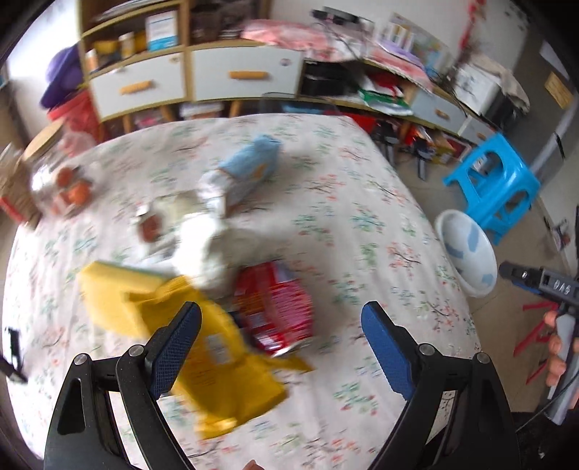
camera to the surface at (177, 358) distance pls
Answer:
Around 3.0 inches.
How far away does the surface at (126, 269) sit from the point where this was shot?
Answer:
Around 6.3 inches.
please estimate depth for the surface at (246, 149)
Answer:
Around 9.9 inches.
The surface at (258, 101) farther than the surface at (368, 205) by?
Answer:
Around 17.5 inches.
